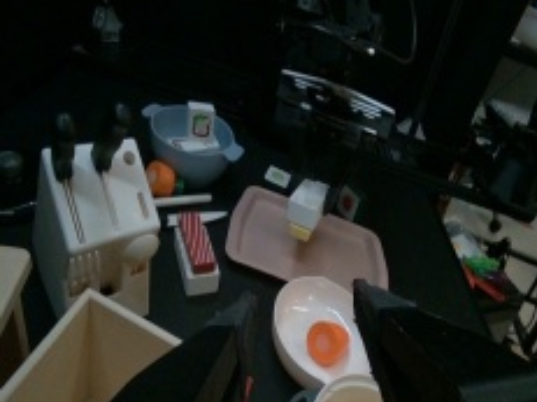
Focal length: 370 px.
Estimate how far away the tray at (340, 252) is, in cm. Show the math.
Physical size ≈ 22.7 cm
Opposite edges: (231, 217), (387, 278)
Size in pixels = √((387 − 231)² + (278 − 217)²) = 168 px
Depth = focal length × physical size / size in pixels = 370 × 22.7 / 168 = 50.0 cm
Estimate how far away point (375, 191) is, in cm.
69.9
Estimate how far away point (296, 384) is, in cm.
37.4
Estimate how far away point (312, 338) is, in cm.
38.0
